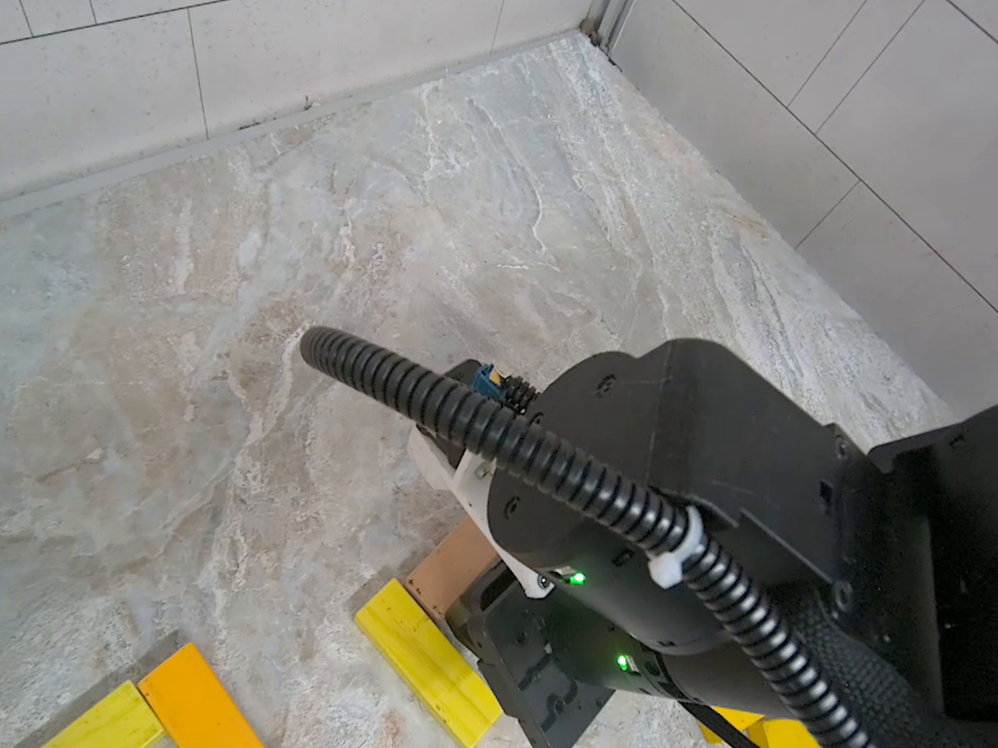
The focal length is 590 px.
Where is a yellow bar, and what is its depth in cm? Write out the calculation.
Position in the image: (446, 684)
Opposite edges: (373, 598), (486, 729)
Size in pixels = sqrt((486 - 373)**2 + (729 - 598)**2) = 173 px
Real size ~ 8.8 cm
Distance from the camera = focal length * real size / size in pixels = 590 * 8.8 / 173 = 30.0 cm
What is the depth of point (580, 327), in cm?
45.3
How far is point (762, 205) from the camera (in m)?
0.634
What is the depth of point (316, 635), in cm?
31.8
